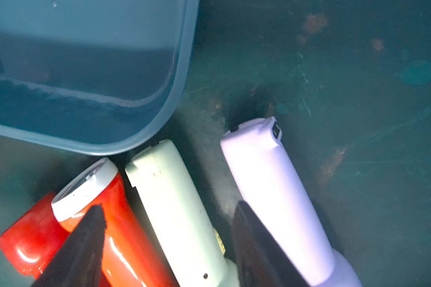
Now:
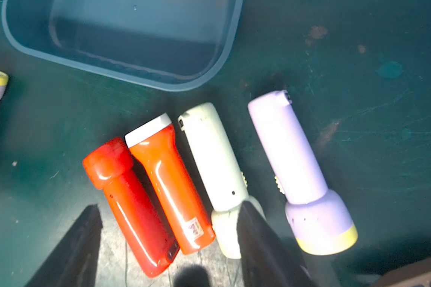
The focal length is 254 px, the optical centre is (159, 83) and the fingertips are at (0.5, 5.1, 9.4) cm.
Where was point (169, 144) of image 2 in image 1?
[114, 206]
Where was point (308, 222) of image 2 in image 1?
out of view
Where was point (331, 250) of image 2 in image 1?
out of view
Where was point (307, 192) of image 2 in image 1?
[310, 274]
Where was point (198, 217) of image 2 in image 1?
out of view
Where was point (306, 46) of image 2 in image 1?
[299, 45]
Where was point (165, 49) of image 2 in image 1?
[103, 63]
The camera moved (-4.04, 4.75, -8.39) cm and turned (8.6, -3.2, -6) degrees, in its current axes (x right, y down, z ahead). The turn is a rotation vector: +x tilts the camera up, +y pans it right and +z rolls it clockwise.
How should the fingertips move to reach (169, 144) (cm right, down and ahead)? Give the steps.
In image 1: (114, 206)
Lens distortion: small
With the camera's turn undone = (114, 206) rotated by (-8.6, 3.2, 6) degrees = (110, 250)
Shift in y = 250 - 144 = 106 px
Pixels from centre = 250 - 83 = 167 px
Depth = (focal length · move down - pixels from centre · move ahead) / shift = (254 · 4.75 - 167 · (-8.39)) / 106 = (1206.5 - (-1401.13)) / 106 = 2607.63 / 106 = 24.6 cm
Right of the camera ≈ 1.0 cm
Down from the camera ≈ 5.5 cm
From the fingertips = (right, down, depth) - fingertips = (1.0, 5.5, 24.6) - (0.5, 5.1, 9.4) = (0.5, 0.4, 15.2) cm
Between the fingers? no
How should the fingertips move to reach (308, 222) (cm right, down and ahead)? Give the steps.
In image 1: out of view, so can't triangulate
Depth ≈ 20.1 cm
Right of the camera ≈ 11.9 cm
Down from the camera ≈ 10.3 cm
From the fingertips = (right, down, depth) - fingertips = (11.9, 10.3, 20.1) - (0.5, 5.1, 9.4) = (11.4, 5.2, 10.7) cm
Between the fingers? no
